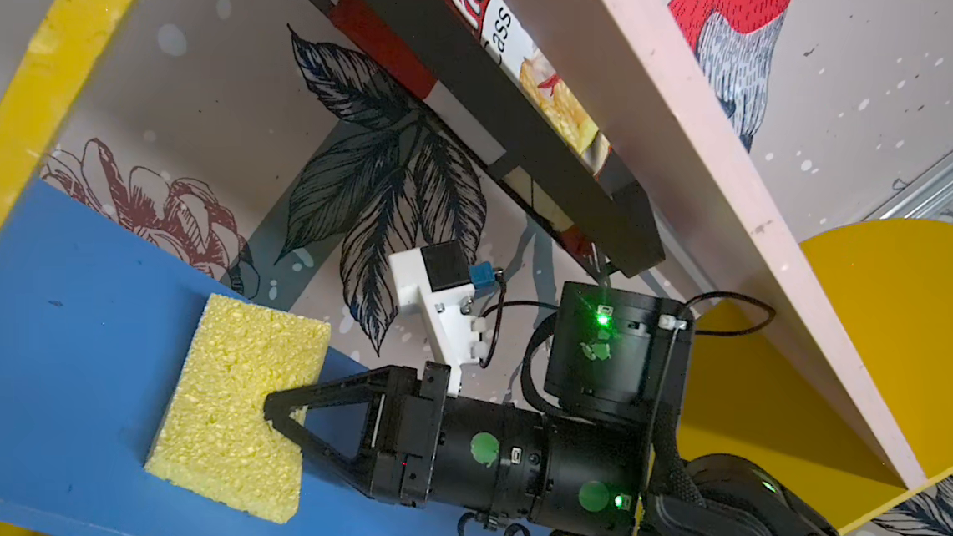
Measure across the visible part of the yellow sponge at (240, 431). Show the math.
Physical size ≈ 11.1 cm
Edge pixels: (216, 500), (283, 312)
Apparent size = sqrt((283 - 216)^2 + (500 - 312)^2) = 200 px
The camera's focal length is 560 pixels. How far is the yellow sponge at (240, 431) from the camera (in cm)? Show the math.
Depth = focal length * physical size / apparent size = 560 * 11.1 / 200 = 31.1 cm
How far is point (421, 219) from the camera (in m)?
0.643
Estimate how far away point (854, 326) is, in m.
0.434
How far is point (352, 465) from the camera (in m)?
0.300
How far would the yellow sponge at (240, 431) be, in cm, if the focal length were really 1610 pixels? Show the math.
Depth = focal length * physical size / apparent size = 1610 * 11.1 / 200 = 89.4 cm
